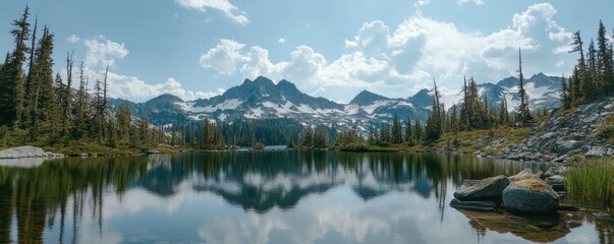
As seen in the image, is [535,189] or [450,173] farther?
[450,173]

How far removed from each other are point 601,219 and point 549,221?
2.78 meters

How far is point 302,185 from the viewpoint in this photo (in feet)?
136

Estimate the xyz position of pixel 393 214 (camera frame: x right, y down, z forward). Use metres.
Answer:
(5.64, 6.00, 25.05)

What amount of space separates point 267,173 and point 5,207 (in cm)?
3673

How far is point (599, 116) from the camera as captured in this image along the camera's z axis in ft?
234

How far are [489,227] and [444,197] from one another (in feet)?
34.0

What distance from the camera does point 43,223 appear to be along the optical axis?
19094mm

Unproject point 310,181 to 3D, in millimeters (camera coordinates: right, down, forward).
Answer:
(365, 7114, 45938)

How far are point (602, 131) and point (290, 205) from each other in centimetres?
5907

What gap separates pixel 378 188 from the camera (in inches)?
1502

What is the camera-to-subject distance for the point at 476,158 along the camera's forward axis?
253 feet

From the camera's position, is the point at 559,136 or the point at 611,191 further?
the point at 559,136

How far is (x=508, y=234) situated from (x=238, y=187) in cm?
2664

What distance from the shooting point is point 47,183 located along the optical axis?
34.0 meters

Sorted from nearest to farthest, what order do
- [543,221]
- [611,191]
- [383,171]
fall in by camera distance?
[543,221]
[611,191]
[383,171]

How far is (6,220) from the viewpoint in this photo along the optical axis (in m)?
18.9

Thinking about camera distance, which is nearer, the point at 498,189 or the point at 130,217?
the point at 130,217

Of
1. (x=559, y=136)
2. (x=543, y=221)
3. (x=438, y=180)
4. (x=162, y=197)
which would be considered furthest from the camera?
(x=559, y=136)

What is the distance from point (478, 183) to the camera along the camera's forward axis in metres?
29.1

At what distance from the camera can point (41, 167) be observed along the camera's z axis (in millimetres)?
50188

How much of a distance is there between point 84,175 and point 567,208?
148ft

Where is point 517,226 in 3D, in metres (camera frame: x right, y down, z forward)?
(11.29, 5.59, 20.61)
